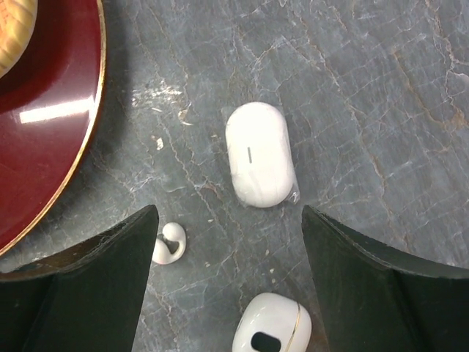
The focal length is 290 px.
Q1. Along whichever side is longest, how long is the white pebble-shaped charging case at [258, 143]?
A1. 7cm

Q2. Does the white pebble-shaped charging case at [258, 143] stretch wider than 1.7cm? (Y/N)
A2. Y

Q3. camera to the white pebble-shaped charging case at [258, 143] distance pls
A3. 17cm

